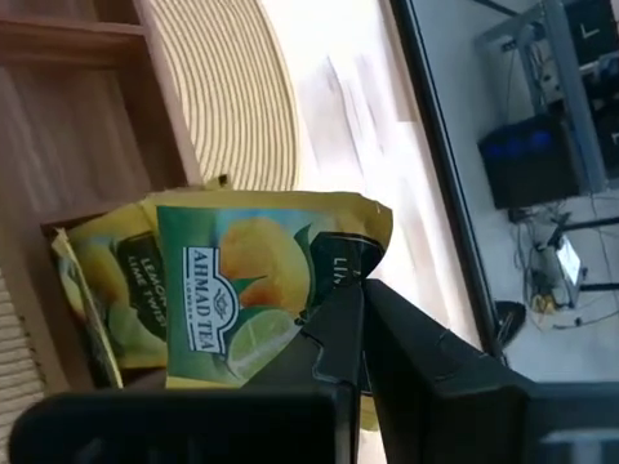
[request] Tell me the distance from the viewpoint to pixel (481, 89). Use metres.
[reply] approximately 2.71m
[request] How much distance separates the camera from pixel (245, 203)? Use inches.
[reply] approximately 5in
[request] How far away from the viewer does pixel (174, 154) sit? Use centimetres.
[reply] approximately 20cm
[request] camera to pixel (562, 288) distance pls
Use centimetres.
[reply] approximately 301cm
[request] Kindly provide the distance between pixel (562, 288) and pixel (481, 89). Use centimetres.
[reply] approximately 158cm
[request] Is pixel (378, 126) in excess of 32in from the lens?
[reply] nope
